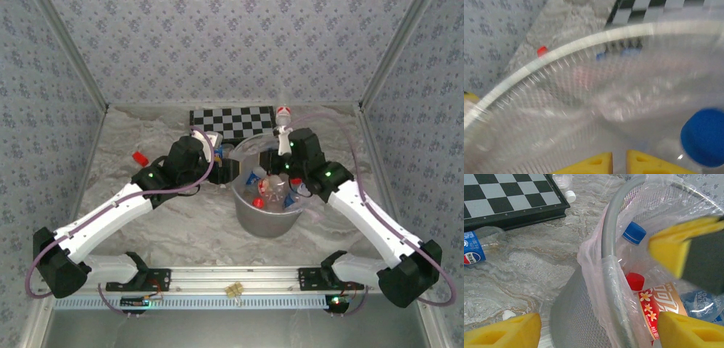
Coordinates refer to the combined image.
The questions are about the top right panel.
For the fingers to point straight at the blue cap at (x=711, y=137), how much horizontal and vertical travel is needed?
right: 2.0 in, up: 0.2 in
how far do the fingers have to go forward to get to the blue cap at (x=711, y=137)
0.4 in
